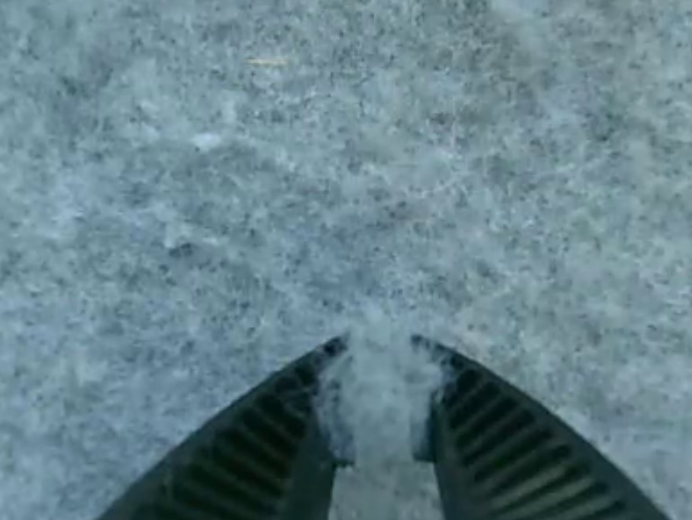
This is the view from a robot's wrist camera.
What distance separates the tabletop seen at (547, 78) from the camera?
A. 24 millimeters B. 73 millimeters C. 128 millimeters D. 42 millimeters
C. 128 millimeters
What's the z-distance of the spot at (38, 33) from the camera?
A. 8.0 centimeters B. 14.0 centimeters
B. 14.0 centimeters
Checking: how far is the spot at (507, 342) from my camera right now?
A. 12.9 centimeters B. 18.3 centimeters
A. 12.9 centimeters
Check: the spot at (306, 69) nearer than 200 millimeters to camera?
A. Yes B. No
A. Yes
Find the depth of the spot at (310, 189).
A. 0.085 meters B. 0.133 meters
B. 0.133 meters
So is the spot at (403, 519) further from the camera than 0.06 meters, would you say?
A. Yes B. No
A. Yes
